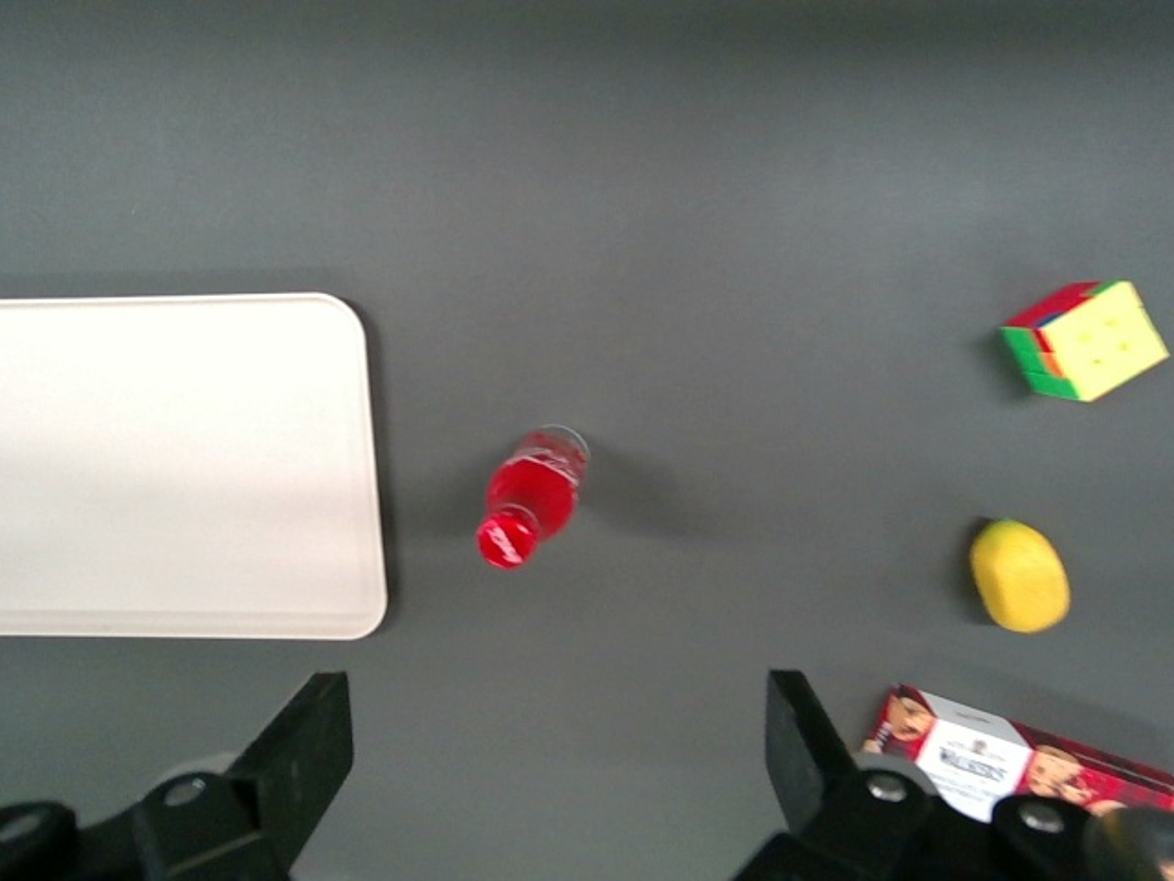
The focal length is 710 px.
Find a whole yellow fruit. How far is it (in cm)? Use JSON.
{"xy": [1018, 575], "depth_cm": 48.2}
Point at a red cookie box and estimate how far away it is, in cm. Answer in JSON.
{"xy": [1018, 757], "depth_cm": 51.4}
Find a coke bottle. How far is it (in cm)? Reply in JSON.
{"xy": [529, 501], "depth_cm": 38.3}
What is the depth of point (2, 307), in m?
0.528
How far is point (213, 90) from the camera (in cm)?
49.4
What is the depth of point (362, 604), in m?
0.554
